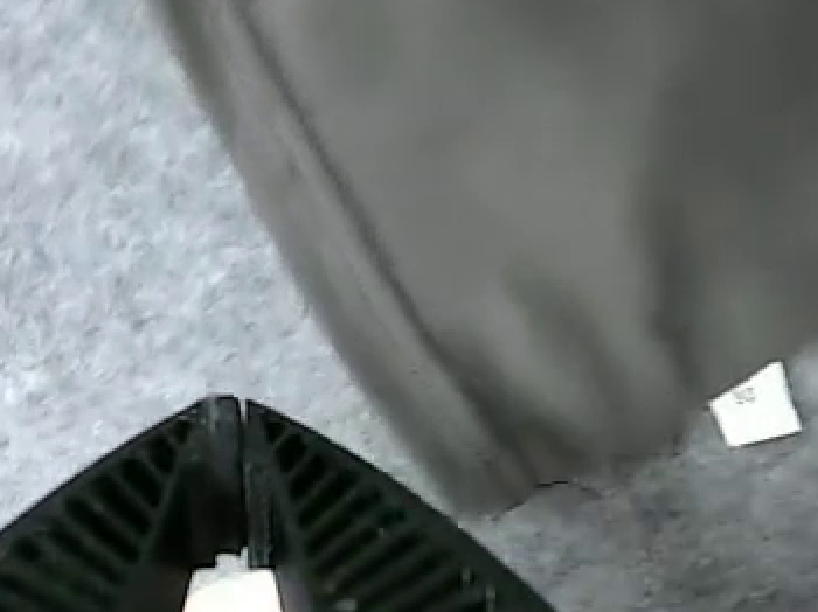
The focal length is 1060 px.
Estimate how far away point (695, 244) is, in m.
0.22
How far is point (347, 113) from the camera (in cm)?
22.3
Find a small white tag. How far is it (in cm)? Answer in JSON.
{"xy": [758, 412], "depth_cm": 23.1}
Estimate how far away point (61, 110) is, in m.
0.23
